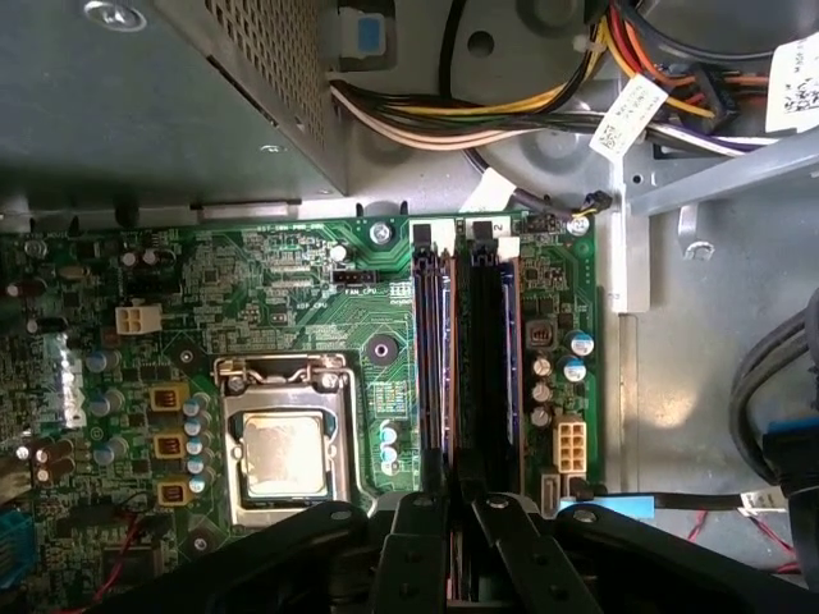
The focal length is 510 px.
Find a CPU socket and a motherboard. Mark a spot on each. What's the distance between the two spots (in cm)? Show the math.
CPU socket: at (288, 403), depth ≈ 18.9 cm
Motherboard: at (214, 380), depth ≈ 19.4 cm
Gap across the image ≈ 3.1 cm
Depth gap = 19.4 − 18.9 = 0.5 cm
Total distance = √(gap across the image² + depth gap²) = √(3.1² + 0.5²) = 3.1 cm
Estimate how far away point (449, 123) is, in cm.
18.0
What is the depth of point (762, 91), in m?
0.176
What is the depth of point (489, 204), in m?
0.188
